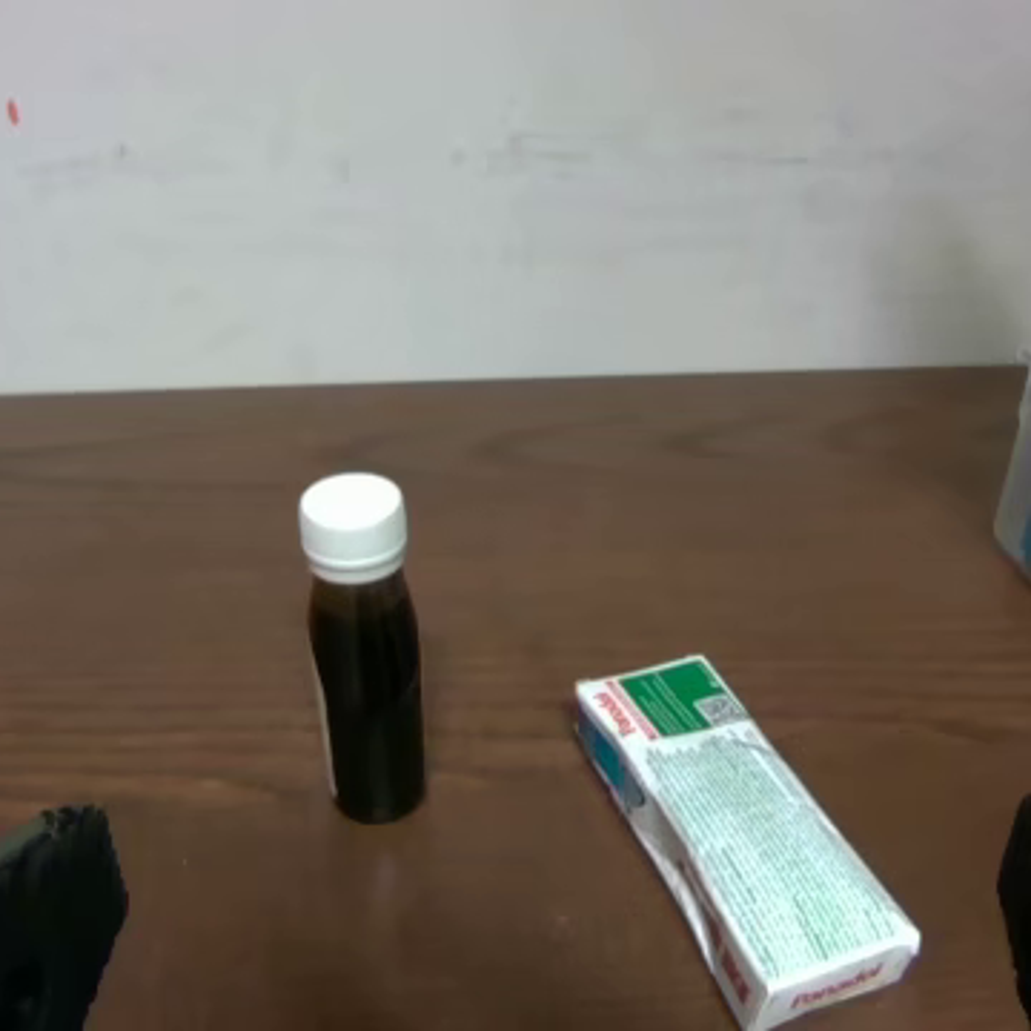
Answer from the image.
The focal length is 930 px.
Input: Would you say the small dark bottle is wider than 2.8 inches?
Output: no
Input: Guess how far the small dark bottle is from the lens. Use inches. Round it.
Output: approx. 10 inches
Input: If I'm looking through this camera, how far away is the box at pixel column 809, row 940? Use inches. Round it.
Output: approx. 9 inches
